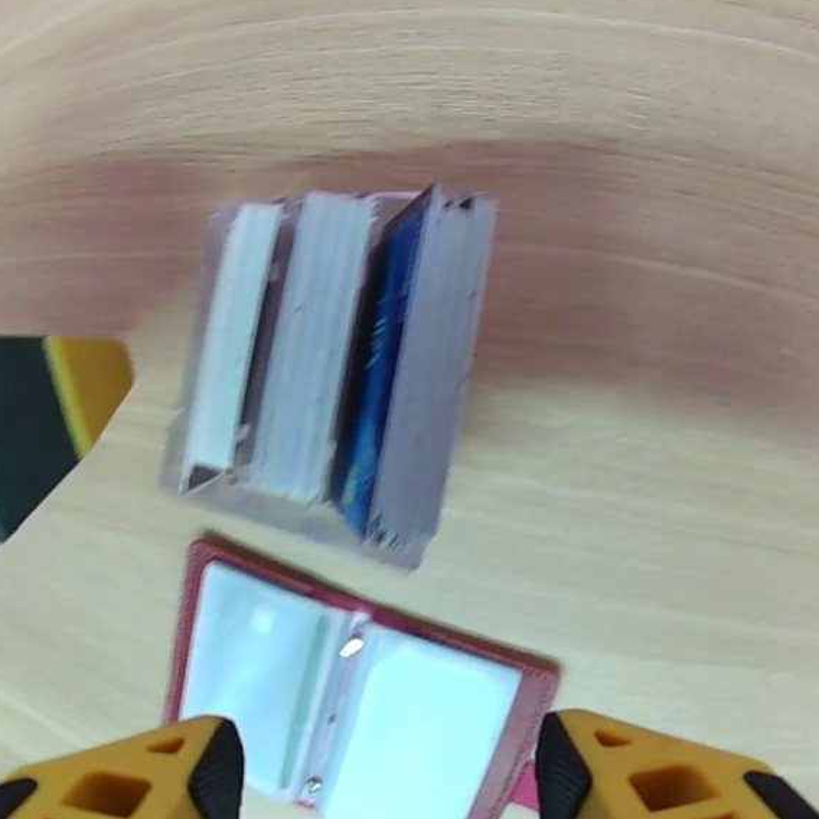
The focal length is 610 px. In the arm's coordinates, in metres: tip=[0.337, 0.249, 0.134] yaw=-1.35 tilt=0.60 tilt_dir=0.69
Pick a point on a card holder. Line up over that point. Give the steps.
Card holder: at (388, 721)
Where the gripper would land: (494, 596)
Error right in the picture: about -0.038 m
Error up in the picture: about -0.052 m
Picture right, in the arm's axes = (cos(yaw), sin(yaw)) = (cos(-1.35), sin(-1.35)) = (0.219, -0.976)
Picture up, in the arm's axes = (-sin(yaw), cos(yaw)) = (0.976, 0.219)
Move = error right * picture right + error up * picture up = -0.038 * (0.219, -0.976) + (-0.052) * (0.976, 0.219) = (-0.059, 0.026) m
New position = tip + move = (0.337, 0.249) + (-0.059, 0.026) = (0.278, 0.275) m
Distance to move = sqrt((-0.059)^2 + 0.026^2) = 0.064 m
Already lined up (within 0.02 m)? 0.064 >= 0.02, so no
